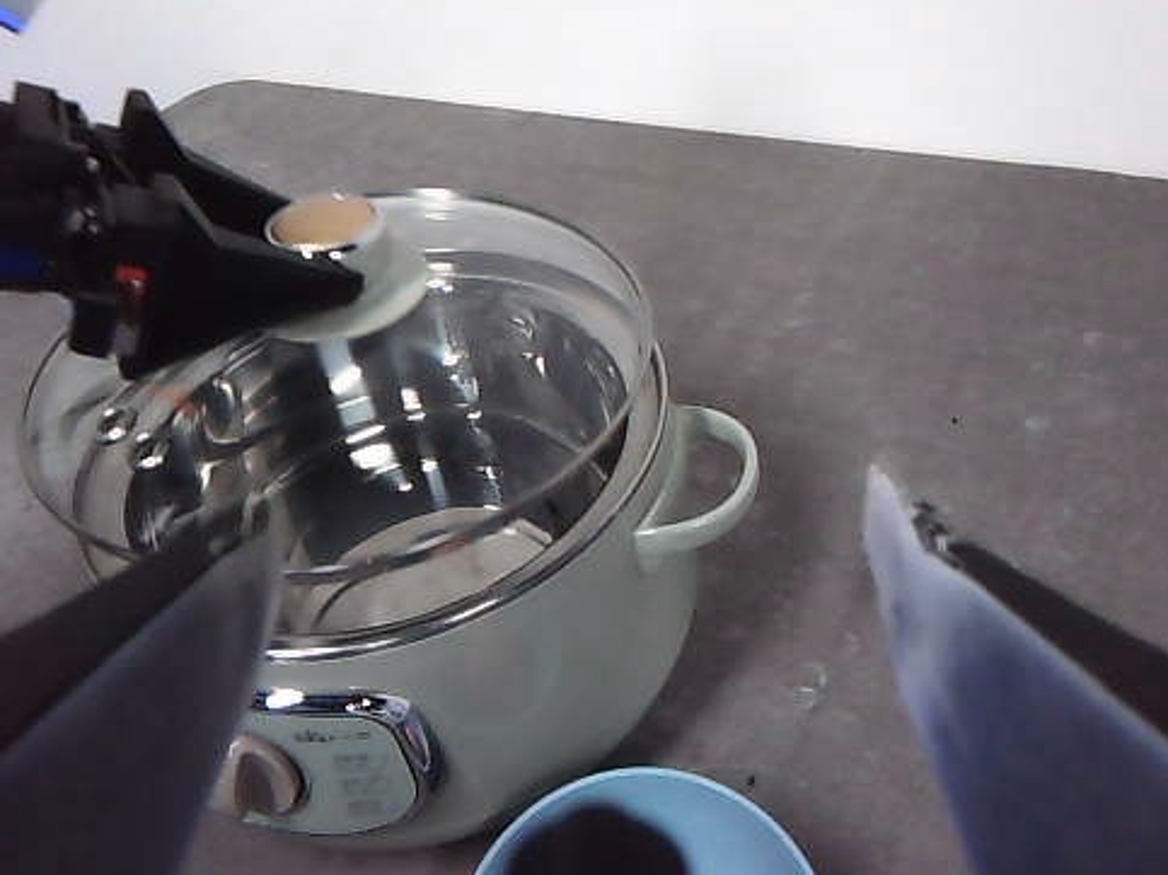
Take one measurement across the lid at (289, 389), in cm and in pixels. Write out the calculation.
Real span ≈ 24.8 cm
Opposite edges: (32, 389), (637, 389)
Span in the image = 637 − 32 = 605 px
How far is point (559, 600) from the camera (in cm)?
36.2
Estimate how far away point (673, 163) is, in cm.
84.1
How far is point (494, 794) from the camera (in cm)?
38.2
